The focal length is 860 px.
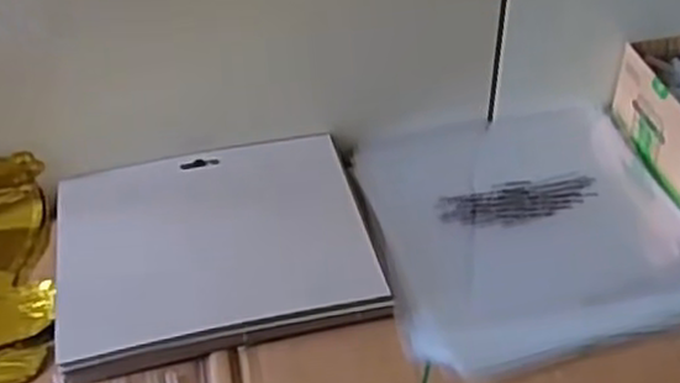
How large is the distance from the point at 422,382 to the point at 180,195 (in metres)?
0.211

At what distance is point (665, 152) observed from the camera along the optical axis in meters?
0.606

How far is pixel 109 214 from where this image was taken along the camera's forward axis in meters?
0.574

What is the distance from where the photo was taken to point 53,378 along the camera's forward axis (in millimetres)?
506

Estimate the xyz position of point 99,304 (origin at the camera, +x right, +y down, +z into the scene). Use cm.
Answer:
(-14.2, 6.7, 52.1)

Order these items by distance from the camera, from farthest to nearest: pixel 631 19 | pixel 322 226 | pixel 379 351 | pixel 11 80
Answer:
1. pixel 631 19
2. pixel 11 80
3. pixel 322 226
4. pixel 379 351

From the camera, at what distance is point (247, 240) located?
0.562 meters

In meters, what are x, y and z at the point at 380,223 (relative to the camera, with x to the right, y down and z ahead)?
(0.028, 0.021, 0.585)

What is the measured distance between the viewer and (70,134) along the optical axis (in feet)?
2.357

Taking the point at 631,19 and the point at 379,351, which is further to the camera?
the point at 631,19

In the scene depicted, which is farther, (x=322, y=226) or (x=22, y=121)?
(x=22, y=121)

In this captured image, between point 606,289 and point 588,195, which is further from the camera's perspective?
point 588,195

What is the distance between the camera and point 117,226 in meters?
0.566

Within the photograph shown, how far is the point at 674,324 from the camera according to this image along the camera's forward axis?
52.7 cm

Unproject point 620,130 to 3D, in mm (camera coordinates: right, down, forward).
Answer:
(223, -48, 667)

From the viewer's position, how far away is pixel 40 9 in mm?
686

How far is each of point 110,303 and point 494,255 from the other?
0.244 m

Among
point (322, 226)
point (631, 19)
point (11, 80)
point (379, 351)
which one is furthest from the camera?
point (631, 19)

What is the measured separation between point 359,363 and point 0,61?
385 millimetres

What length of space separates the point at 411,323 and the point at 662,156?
0.236 m

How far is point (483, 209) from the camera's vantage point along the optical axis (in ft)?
1.967

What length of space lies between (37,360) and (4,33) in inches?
11.29

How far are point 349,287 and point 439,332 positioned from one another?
0.204 feet
